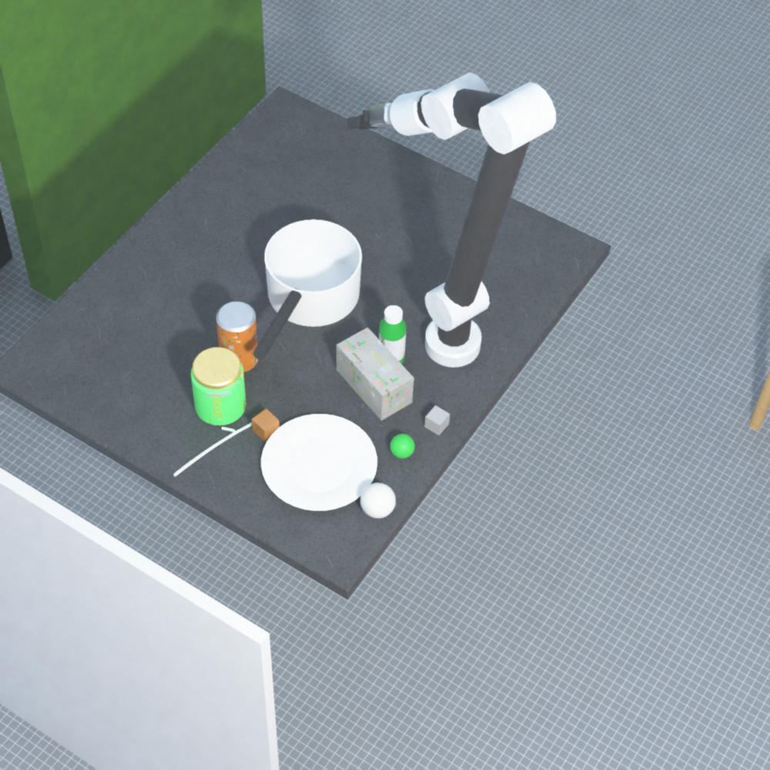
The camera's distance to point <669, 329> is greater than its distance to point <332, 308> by 113 centimetres.
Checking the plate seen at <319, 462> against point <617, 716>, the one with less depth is the plate seen at <319, 462>.
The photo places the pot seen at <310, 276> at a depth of 279 centimetres.
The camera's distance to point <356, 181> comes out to 294 centimetres.
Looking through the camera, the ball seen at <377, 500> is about 246 centimetres away.
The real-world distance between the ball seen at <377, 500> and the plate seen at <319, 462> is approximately 15 centimetres.
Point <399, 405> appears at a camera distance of 262 centimetres.
